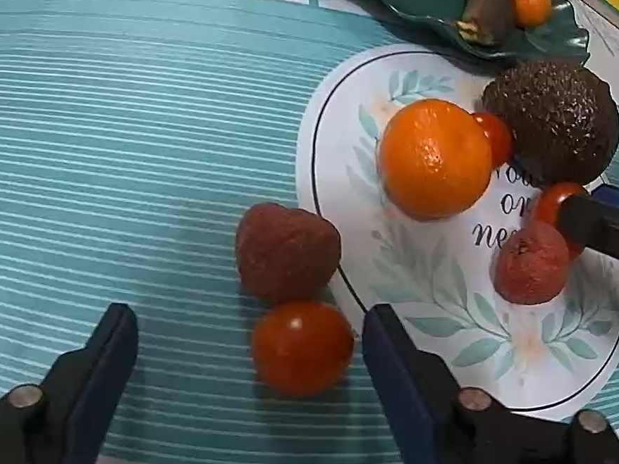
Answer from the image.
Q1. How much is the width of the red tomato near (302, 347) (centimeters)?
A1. roughly 2.9 centimeters

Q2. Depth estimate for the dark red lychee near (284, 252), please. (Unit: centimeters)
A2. Looks like 11.9 centimeters.

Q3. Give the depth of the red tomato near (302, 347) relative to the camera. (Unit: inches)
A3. 4.4 inches, roughly.

